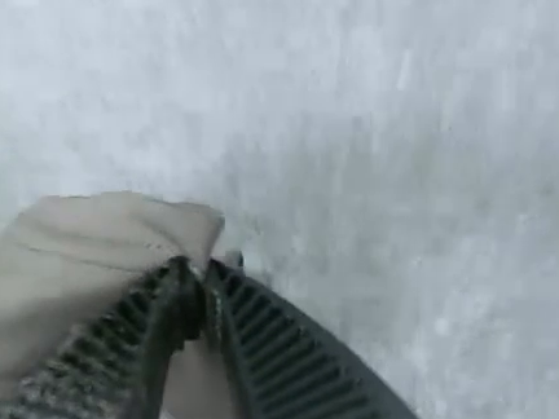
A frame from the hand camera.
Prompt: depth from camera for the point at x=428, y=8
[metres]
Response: 0.298m

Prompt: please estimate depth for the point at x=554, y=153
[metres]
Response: 0.283m

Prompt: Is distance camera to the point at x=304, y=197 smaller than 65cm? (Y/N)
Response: Y

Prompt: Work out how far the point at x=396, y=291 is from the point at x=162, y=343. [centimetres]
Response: 19.0cm

